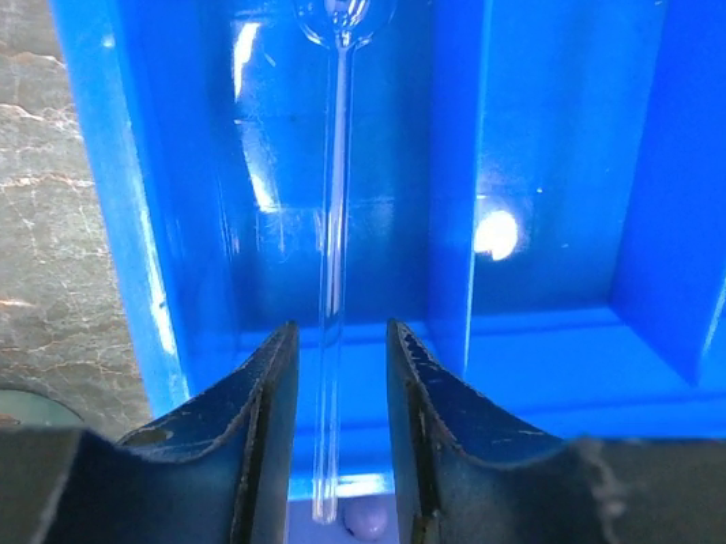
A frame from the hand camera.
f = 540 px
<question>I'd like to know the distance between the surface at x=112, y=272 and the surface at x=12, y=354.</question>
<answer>roughly 62 millimeters</answer>
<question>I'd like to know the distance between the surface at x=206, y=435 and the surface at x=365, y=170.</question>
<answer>roughly 141 millimeters</answer>
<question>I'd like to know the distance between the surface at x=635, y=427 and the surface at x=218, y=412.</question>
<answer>roughly 144 millimeters</answer>
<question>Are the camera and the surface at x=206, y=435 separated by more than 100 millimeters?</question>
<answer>no</answer>
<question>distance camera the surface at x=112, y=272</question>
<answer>roughly 212 millimeters</answer>
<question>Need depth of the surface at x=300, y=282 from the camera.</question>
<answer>roughly 216 millimeters</answer>
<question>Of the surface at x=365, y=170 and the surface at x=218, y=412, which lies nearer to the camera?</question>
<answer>the surface at x=218, y=412</answer>
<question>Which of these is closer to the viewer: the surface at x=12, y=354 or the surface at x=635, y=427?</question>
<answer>the surface at x=635, y=427</answer>
